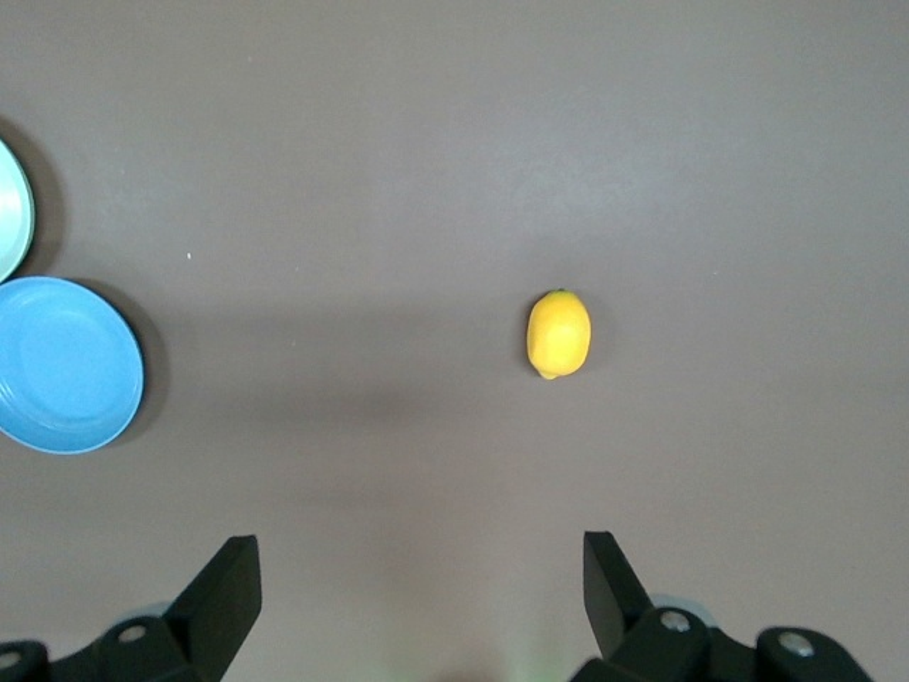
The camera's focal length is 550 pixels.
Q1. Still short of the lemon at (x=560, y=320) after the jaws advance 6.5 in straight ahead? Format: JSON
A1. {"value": true}

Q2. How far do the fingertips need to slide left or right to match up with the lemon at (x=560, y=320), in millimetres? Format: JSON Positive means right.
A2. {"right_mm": 113}

